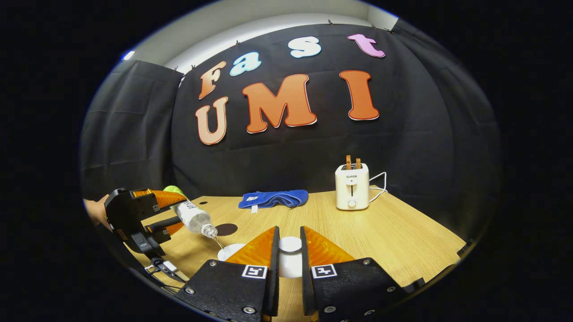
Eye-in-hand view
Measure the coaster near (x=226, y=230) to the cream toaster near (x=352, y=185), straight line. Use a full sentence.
As the crow flies, the coaster near (x=226, y=230) to the cream toaster near (x=352, y=185) is 45.4 centimetres.
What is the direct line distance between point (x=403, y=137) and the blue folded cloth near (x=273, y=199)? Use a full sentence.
Taking depth into account, point (x=403, y=137) and the blue folded cloth near (x=273, y=199) are 69.6 centimetres apart.
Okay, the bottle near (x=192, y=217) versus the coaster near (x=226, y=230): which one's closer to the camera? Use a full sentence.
In the comparison between the bottle near (x=192, y=217) and the coaster near (x=226, y=230), the closer to the camera is the bottle.
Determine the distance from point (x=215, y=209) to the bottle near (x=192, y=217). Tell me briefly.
Point (x=215, y=209) and the bottle near (x=192, y=217) are 51.0 centimetres apart.
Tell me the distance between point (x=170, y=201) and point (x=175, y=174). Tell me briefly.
Between point (x=170, y=201) and point (x=175, y=174), the distance is 103.1 centimetres.
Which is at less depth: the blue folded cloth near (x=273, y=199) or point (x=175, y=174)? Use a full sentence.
Between point (x=175, y=174) and the blue folded cloth near (x=273, y=199), the nearer to the camera turns out to be the blue folded cloth near (x=273, y=199).
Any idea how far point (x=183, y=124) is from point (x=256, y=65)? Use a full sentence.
The direct distance between point (x=183, y=124) and point (x=256, y=65) works out to 75.1 centimetres.
